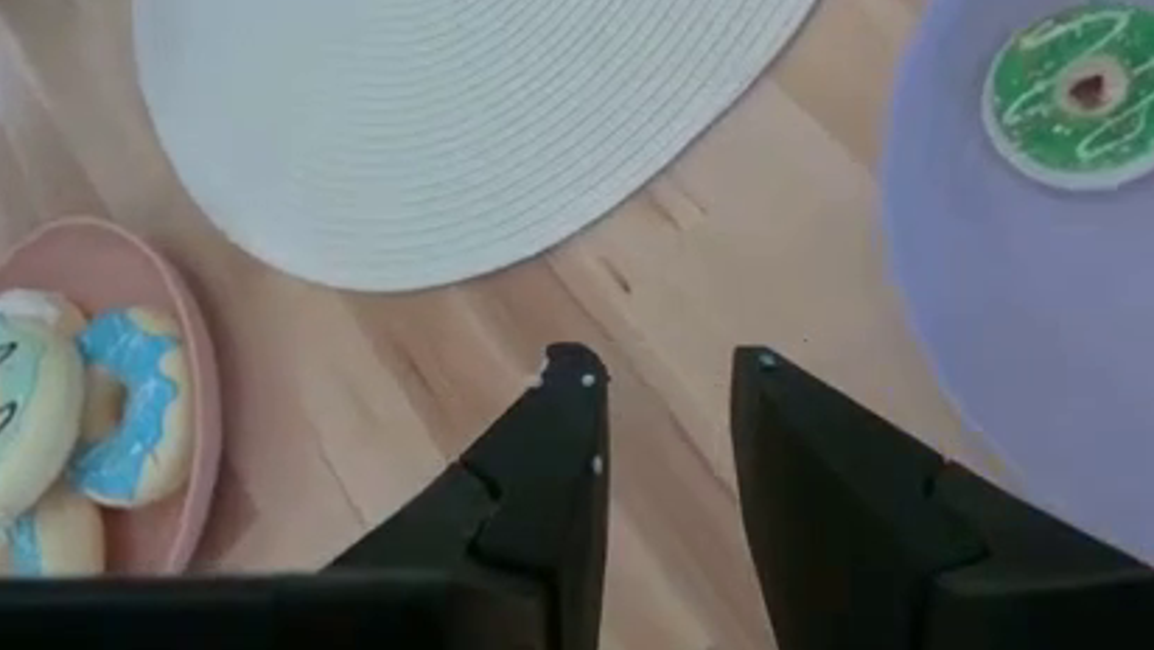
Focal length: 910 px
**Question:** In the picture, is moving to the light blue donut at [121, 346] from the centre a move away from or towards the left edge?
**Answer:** towards

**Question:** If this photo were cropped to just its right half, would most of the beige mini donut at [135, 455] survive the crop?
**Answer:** no

